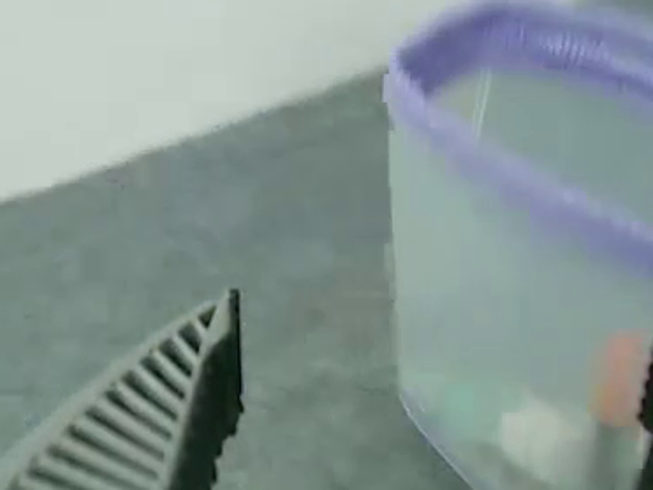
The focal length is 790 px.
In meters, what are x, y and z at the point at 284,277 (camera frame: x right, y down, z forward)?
(-0.022, 0.017, 0.407)

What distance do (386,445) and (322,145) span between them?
20.4cm

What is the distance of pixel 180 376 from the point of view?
103 millimetres

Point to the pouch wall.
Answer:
(534, 275)

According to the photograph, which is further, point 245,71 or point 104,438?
point 245,71

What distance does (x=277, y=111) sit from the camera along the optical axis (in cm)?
51.1

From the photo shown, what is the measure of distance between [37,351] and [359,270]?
0.167 m

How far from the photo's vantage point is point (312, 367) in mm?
366

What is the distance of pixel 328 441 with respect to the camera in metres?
0.339

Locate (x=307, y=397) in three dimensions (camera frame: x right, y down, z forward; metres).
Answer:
(-0.009, 0.067, 0.356)

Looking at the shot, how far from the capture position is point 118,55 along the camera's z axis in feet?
1.504

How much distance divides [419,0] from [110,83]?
0.660ft

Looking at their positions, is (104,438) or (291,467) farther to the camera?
(291,467)

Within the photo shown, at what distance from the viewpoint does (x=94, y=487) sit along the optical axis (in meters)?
0.087

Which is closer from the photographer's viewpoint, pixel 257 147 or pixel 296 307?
pixel 296 307

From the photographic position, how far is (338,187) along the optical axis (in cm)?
44.8

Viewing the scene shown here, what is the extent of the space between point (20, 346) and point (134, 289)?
0.063 meters

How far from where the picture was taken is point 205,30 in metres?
0.466
